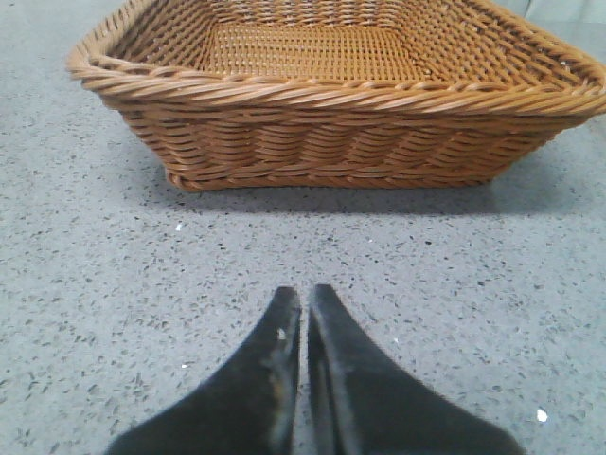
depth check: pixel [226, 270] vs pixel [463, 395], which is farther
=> Pixel [226, 270], by depth.
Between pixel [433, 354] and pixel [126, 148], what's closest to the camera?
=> It's pixel [433, 354].
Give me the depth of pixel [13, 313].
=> It's 169mm away.
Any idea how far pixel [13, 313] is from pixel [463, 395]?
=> approx 158mm
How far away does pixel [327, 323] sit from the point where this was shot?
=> It's about 87mm away.
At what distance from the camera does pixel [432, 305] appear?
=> 183mm from the camera.
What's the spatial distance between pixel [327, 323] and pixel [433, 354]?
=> I'd say 92mm.
